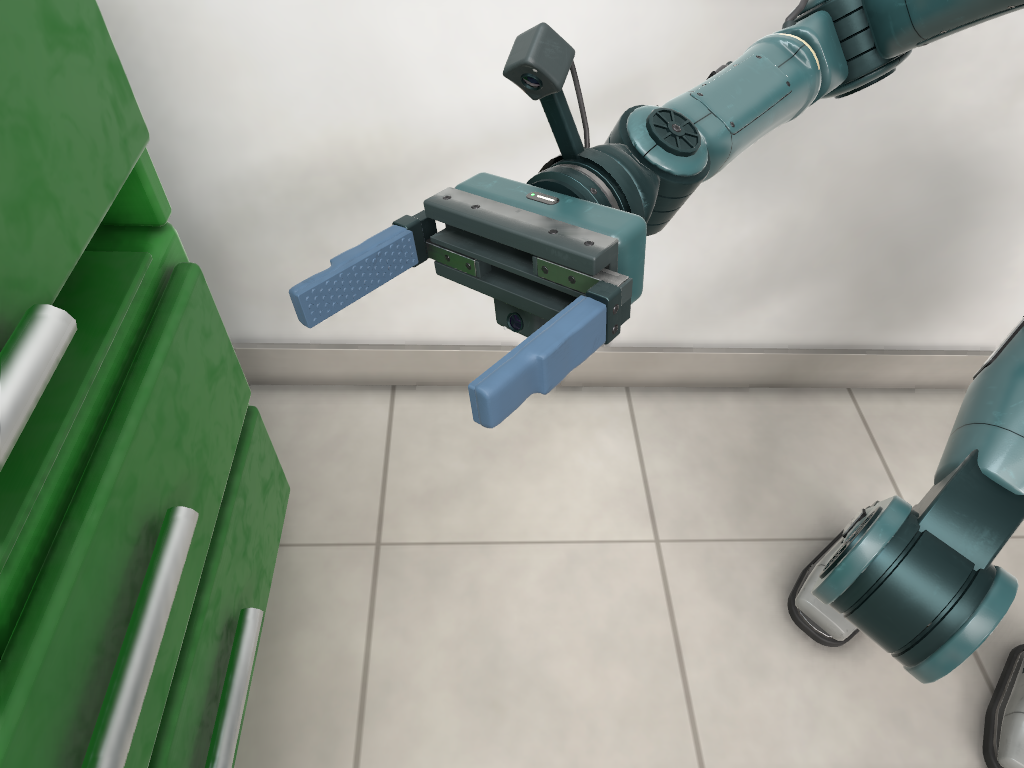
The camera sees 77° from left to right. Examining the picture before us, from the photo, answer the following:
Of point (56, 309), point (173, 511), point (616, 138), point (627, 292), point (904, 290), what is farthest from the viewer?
point (904, 290)

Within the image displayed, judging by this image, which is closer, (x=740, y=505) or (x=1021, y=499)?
(x=1021, y=499)

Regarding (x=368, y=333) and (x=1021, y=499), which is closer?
(x=1021, y=499)

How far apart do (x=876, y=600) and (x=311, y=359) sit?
834 millimetres

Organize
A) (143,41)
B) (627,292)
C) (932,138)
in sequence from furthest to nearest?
1. (932,138)
2. (143,41)
3. (627,292)

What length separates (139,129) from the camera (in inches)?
17.34

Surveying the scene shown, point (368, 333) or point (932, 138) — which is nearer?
point (932, 138)

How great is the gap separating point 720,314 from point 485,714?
0.660 meters

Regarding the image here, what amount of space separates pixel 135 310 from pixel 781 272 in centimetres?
82.3

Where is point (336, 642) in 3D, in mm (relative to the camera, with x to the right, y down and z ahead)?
(-223, 329, 818)

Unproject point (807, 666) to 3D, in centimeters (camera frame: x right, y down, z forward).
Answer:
(38.3, 36.6, 83.3)

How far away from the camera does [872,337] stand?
105.9cm

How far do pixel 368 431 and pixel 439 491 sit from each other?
0.523 feet

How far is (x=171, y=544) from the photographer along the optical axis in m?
0.448

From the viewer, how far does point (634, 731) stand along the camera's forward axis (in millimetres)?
773

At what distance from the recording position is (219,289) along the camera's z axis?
924mm

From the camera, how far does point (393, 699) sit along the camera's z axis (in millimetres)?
780

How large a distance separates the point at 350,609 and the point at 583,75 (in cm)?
71.2

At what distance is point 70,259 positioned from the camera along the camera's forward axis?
0.365 meters

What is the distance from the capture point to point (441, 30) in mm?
665

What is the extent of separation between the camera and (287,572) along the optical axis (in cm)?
87.2

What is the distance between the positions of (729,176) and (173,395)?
67.8 centimetres

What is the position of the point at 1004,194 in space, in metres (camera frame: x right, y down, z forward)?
(0.651, -0.250, 0.851)
